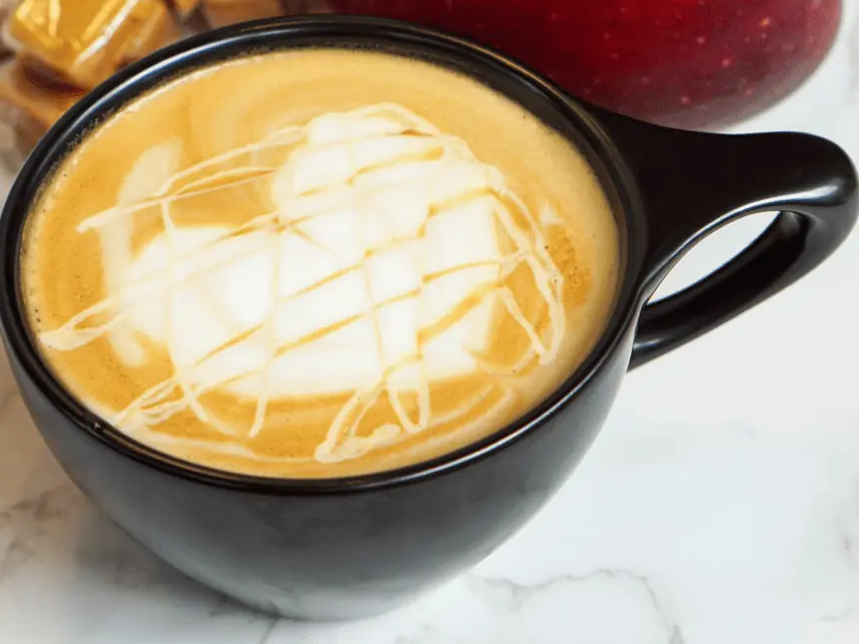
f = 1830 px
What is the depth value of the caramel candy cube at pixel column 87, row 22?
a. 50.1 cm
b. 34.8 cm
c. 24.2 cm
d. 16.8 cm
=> b. 34.8 cm
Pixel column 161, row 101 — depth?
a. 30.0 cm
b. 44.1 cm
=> a. 30.0 cm
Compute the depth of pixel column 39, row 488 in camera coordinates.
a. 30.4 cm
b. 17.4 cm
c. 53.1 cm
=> a. 30.4 cm
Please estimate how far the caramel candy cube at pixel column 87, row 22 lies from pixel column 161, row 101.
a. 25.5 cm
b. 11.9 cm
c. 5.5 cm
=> c. 5.5 cm
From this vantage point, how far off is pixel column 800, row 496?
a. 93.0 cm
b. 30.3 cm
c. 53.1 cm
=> b. 30.3 cm
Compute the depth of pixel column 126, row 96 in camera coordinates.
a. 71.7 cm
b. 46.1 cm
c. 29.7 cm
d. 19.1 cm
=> c. 29.7 cm
